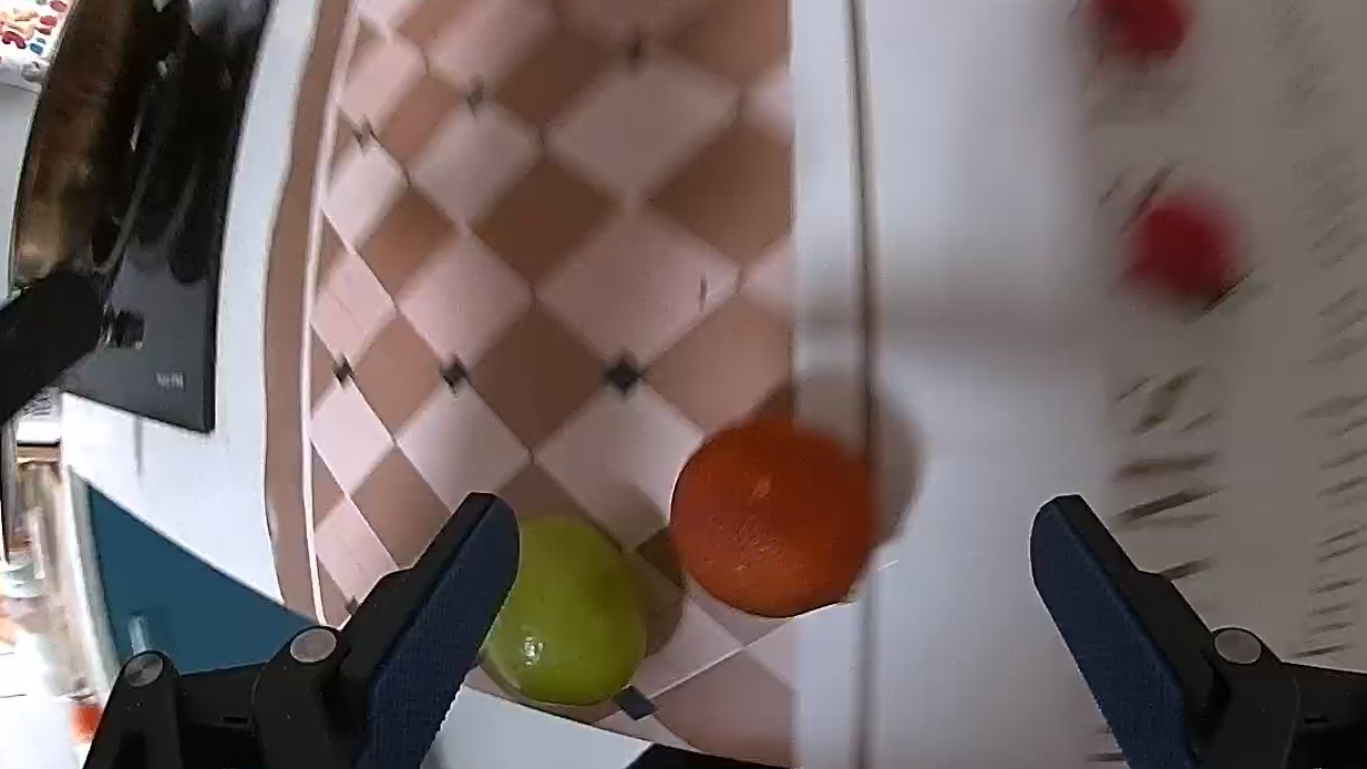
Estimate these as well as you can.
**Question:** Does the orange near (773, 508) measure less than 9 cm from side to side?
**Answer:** yes

